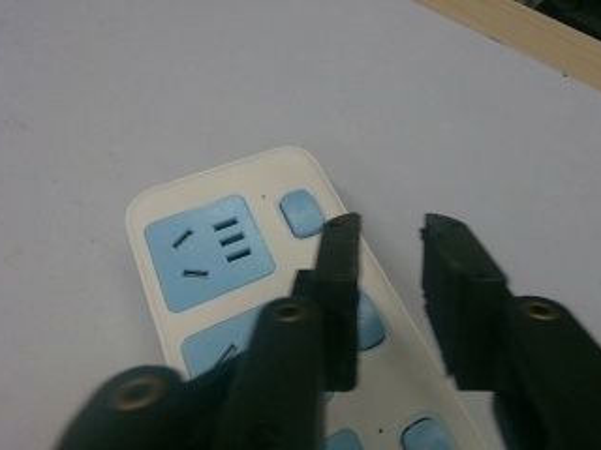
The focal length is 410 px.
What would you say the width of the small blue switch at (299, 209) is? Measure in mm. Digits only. 11
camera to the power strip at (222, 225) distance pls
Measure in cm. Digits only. 13.7
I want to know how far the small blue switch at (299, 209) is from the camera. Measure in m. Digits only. 0.142
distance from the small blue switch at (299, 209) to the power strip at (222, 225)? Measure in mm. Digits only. 26
